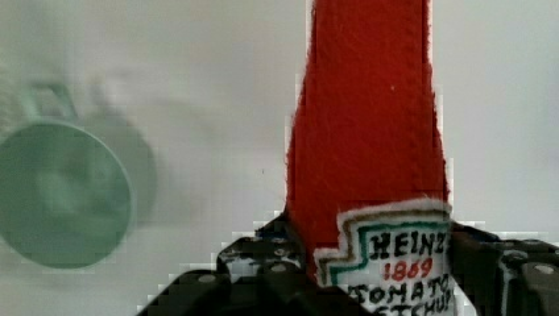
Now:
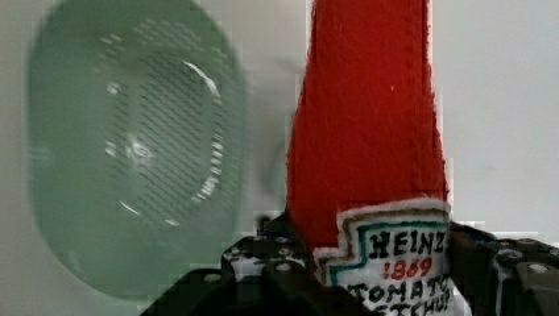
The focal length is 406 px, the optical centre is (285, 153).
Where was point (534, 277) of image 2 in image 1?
on the gripper
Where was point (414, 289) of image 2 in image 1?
moved
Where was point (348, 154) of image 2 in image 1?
moved
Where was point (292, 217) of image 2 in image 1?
on the gripper
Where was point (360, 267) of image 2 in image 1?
moved
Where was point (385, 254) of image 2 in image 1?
moved
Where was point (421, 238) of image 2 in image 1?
moved
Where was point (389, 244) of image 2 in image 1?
moved
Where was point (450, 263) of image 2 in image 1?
on the gripper
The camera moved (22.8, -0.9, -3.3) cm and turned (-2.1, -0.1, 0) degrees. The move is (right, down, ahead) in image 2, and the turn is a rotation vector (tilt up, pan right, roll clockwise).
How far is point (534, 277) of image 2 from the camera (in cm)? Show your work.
In image 1: it moves with the camera, so can't triangulate
Depth ≈ 10.5 cm
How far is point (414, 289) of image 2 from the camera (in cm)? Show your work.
In image 1: it moved, so can't triangulate
Depth ≈ 13.5 cm
